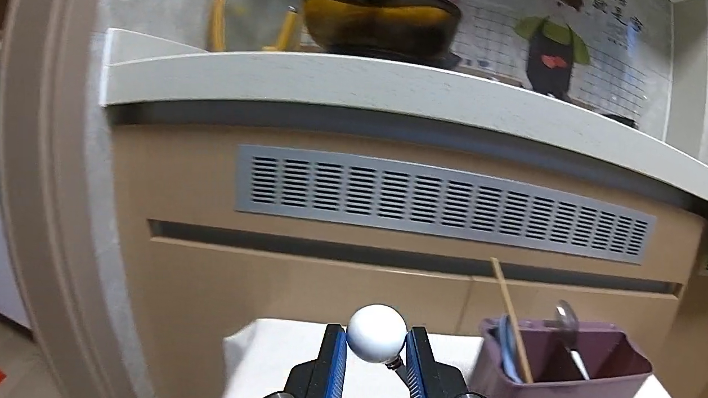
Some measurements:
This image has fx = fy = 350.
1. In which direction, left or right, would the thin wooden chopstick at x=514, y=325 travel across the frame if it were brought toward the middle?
left
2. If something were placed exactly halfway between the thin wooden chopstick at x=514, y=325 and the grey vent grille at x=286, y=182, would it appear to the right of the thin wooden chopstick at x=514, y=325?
no
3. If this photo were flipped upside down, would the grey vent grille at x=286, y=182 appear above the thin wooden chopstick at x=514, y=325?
no
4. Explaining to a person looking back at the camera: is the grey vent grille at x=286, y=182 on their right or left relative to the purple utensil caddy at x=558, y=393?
right
